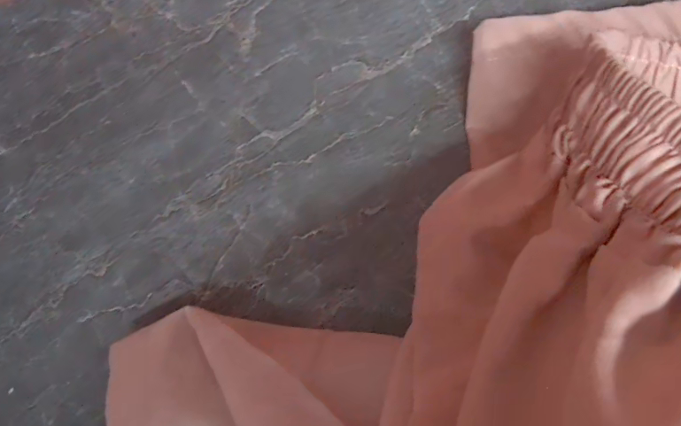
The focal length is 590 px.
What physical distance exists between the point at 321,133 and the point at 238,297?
8.6cm

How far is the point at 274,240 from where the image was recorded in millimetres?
300

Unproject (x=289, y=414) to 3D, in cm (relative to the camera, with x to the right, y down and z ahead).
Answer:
(-1.8, 7.5, 24.5)

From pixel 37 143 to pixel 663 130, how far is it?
0.313 meters

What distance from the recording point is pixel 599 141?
19.0cm

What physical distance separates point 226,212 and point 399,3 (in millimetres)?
139

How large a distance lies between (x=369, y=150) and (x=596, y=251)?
153mm

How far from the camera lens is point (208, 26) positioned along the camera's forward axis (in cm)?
36.2

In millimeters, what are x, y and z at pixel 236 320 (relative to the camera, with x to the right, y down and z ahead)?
(-44, 46, 288)

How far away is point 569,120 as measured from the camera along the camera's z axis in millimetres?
204

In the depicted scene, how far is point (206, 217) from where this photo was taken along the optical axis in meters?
0.315

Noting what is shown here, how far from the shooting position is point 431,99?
30.6 centimetres

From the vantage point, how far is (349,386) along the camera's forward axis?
26.0 centimetres

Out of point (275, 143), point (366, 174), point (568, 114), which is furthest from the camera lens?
point (275, 143)

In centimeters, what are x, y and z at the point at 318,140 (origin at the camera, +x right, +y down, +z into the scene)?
(-0.8, -3.3, 31.5)

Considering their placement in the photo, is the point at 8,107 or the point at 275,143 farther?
the point at 8,107

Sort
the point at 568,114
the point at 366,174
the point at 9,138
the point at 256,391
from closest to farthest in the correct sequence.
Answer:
1. the point at 568,114
2. the point at 256,391
3. the point at 366,174
4. the point at 9,138

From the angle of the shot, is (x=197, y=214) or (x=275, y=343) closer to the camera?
(x=275, y=343)

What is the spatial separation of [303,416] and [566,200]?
131mm

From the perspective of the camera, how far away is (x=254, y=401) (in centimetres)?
24.9

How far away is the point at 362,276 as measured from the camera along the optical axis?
28.1cm

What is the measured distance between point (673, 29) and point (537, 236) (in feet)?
0.552

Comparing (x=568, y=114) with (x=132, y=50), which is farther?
(x=132, y=50)
